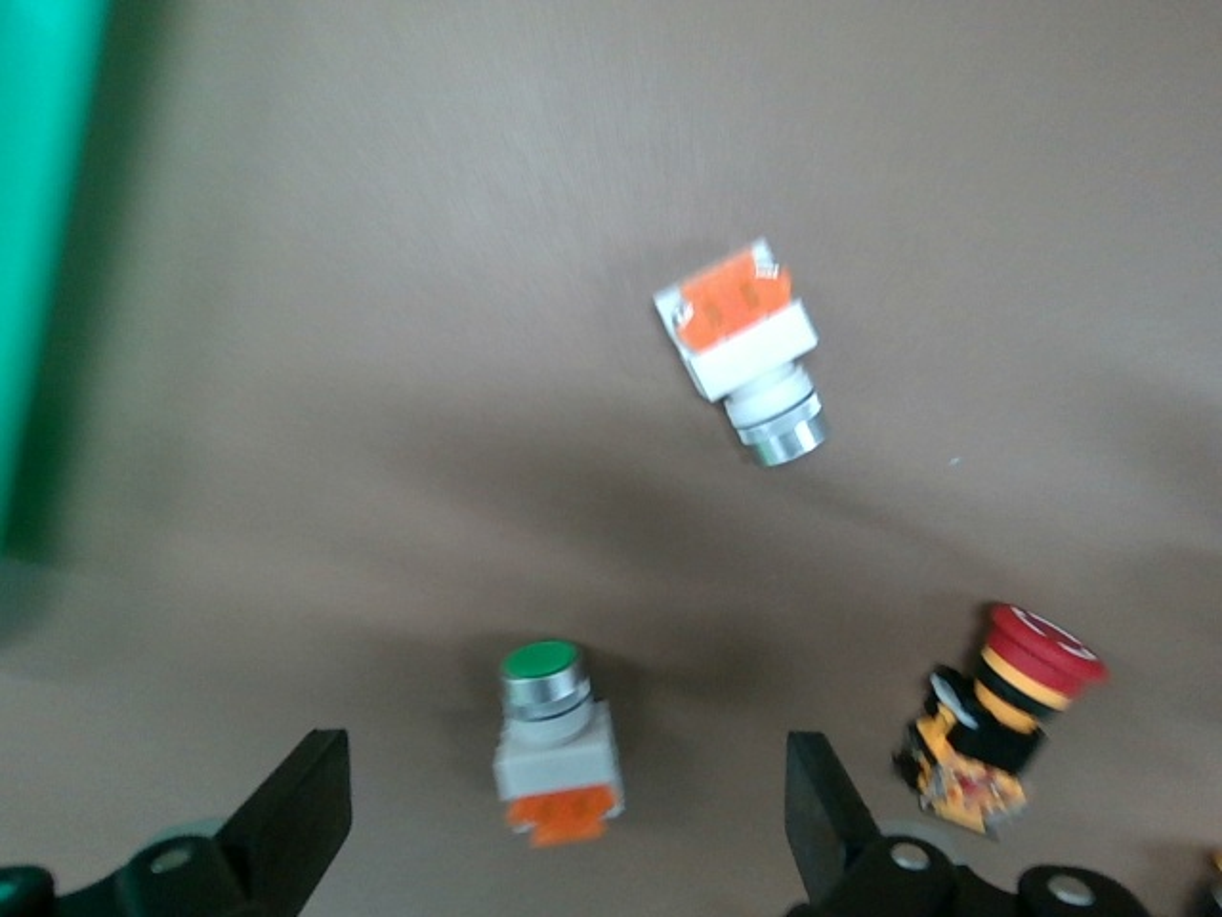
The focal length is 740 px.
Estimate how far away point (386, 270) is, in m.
0.234
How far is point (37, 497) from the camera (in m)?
0.243
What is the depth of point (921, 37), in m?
0.225
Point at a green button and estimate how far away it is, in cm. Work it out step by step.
Position in the image: (545, 658)
Edge pixels: (506, 659), (577, 659)
Apparent size = 577 - 506 = 71 px
Real size ≈ 2.5 cm
Distance = focal length · real size / apparent size = 740 · 2.5 / 71 = 26.1 cm
